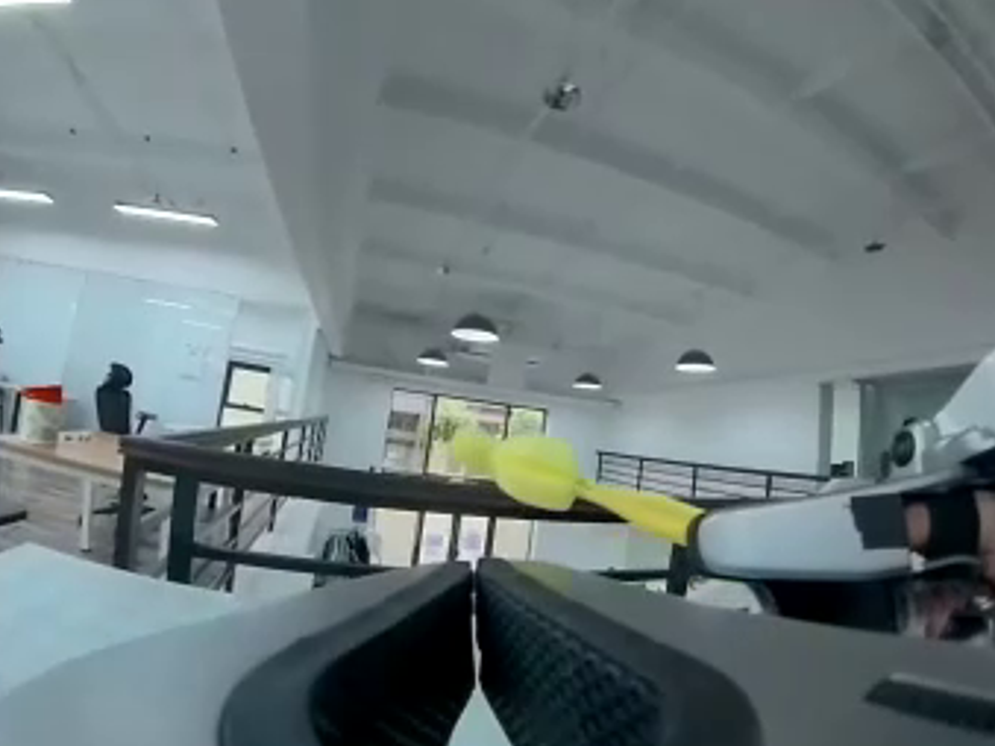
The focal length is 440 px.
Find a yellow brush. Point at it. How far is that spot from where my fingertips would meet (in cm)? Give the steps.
Where the fingertips would meet: at (499, 554), depth ≈ 11.0 cm
Yellow brush: at (532, 468), depth ≈ 17.8 cm
Forward = object depth - fingertip depth = 17.8 - 11.0 = 6.8 cm
Right of the fingertips ≈ 1.8 cm
Down from the fingertips ≈ -0.5 cm
Total distance = √(forward² + right² + down²) = √(6.8² + 1.8² + (-0.5)²) = 7.1 cm
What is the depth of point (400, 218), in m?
4.67
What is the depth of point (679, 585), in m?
1.21
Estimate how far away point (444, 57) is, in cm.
270.4
